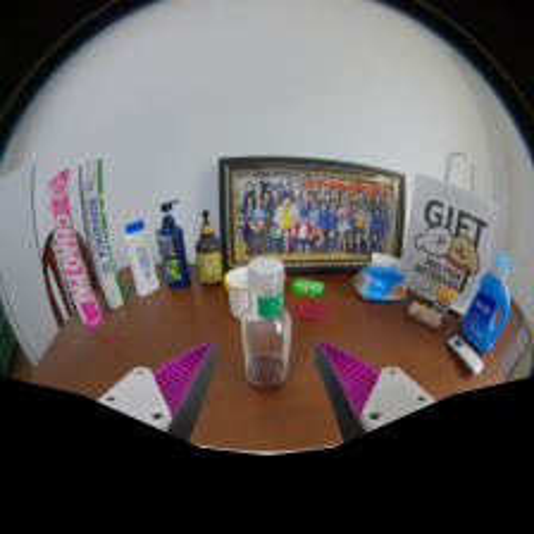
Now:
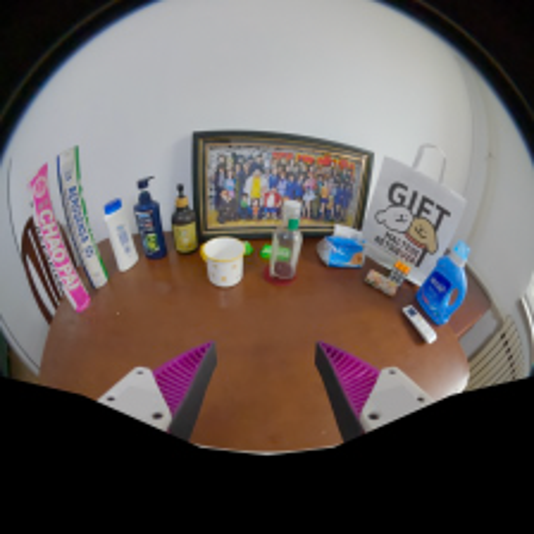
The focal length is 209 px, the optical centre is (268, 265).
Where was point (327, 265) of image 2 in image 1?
[366, 300]
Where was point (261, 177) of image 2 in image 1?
[291, 206]
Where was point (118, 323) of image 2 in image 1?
[124, 344]
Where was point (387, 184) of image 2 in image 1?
[422, 204]
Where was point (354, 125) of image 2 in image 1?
[381, 147]
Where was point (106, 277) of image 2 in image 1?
[122, 299]
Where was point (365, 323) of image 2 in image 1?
[409, 360]
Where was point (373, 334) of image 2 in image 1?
[417, 373]
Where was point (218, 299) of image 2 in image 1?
[239, 332]
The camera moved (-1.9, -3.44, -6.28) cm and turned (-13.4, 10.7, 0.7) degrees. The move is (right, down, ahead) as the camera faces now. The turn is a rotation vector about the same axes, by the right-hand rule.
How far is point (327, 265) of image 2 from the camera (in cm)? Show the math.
In image 1: (366, 300)
Lens distortion: too large to triangulate
Depth by eye ~ 60.6 cm
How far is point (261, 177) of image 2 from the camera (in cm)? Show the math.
In image 1: (291, 206)
Lens distortion: too large to triangulate
Depth by eye ~ 59.1 cm
